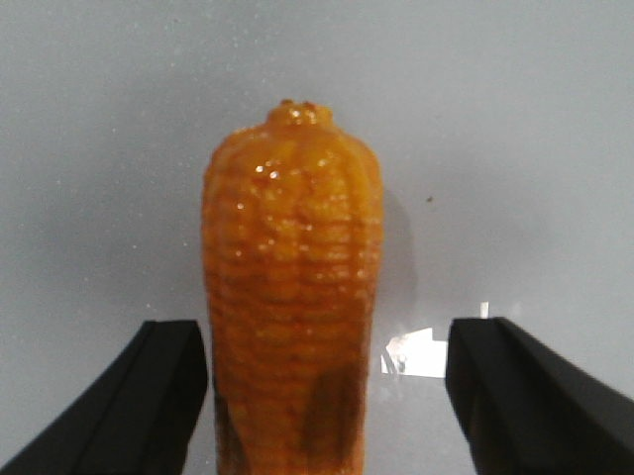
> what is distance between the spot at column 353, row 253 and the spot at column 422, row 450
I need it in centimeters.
Just about 8.9 cm.
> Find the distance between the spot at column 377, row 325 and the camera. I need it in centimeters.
The camera is 15.2 cm from the spot at column 377, row 325.
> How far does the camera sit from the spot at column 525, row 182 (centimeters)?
Close to 14.3 cm.
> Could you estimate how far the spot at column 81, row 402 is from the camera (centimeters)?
8.4 cm, roughly.
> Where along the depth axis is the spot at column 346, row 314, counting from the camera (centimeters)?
It's roughly 10.5 cm from the lens.
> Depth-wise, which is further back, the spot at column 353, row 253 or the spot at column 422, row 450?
The more distant is the spot at column 422, row 450.
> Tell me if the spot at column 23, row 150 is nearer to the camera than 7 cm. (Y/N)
N.
